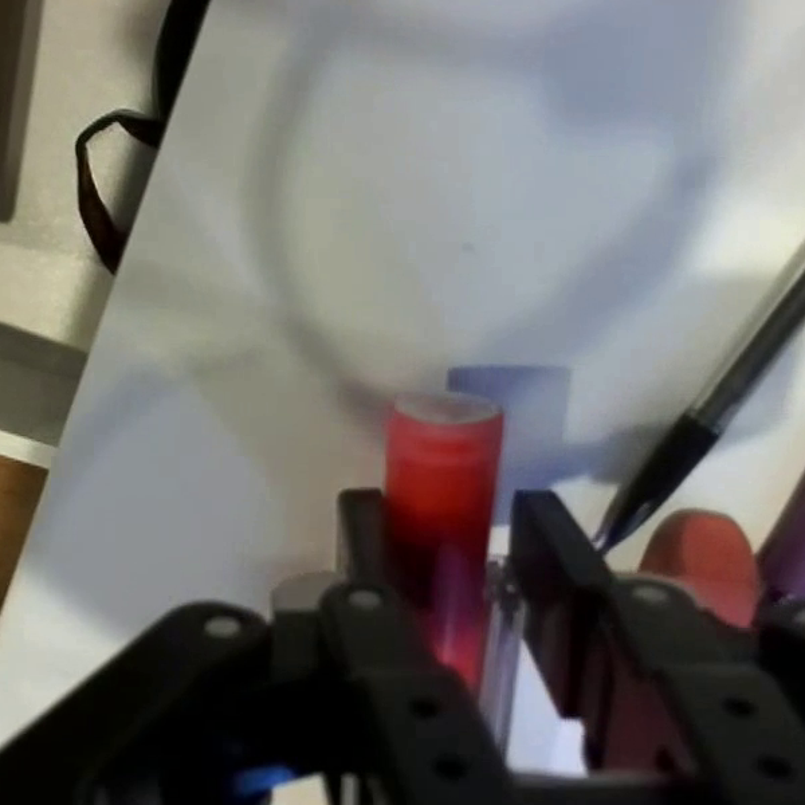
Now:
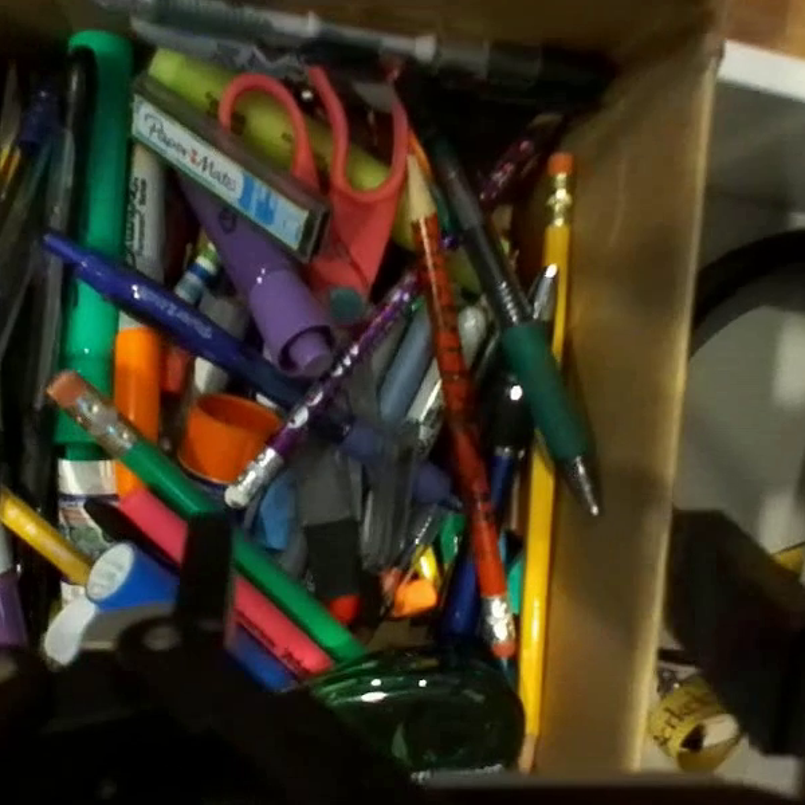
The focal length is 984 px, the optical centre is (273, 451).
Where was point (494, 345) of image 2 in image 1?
out of view
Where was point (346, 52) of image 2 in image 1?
out of view
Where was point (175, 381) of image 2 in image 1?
out of view
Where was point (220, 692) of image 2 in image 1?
on the gripper
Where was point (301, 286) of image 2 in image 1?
out of view
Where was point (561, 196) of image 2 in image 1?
out of view
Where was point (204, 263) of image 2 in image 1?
out of view
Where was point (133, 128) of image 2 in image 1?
out of view
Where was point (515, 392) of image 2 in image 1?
out of view
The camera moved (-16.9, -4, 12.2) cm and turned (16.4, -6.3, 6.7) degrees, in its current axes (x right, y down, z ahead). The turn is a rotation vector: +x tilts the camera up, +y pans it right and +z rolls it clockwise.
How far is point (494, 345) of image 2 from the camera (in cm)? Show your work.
Same point in image 1: out of view, so can't triangulate
Depth by eye ≈ 27.8 cm
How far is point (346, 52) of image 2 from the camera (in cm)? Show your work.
Same point in image 1: out of view, so can't triangulate
Depth by eye ≈ 25.9 cm
